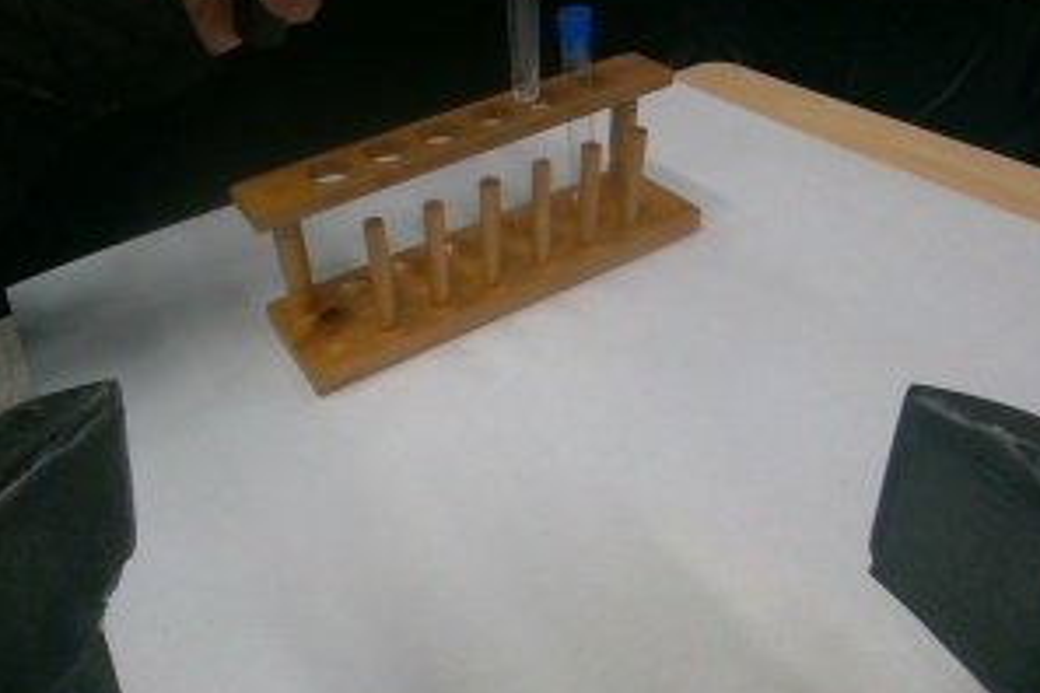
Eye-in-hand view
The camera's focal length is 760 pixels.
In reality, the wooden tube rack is 10.1cm wide.
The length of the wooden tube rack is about 19.8cm.
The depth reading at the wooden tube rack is 38.2cm.
